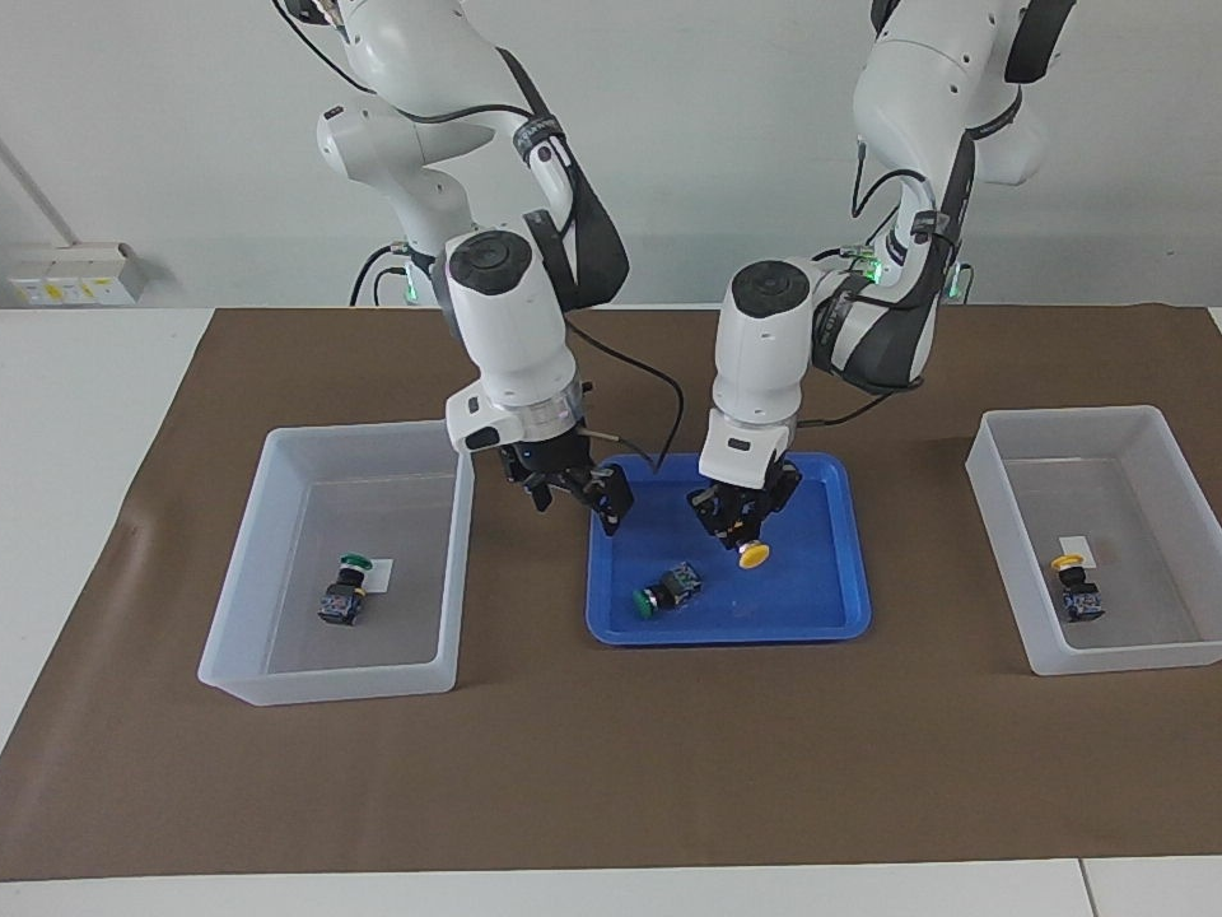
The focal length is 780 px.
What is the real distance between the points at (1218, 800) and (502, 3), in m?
1.644
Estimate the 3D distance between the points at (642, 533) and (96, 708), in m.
0.632
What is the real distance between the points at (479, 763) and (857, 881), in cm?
40.7
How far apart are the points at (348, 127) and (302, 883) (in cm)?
91.9
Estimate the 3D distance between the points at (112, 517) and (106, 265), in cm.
119.3
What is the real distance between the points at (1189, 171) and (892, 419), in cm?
127.7
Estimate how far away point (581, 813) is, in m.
0.805
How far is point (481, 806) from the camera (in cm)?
80.8
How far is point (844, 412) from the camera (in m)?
1.133
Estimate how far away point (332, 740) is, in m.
0.843
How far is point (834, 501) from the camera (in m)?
1.021
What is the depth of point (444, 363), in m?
1.171
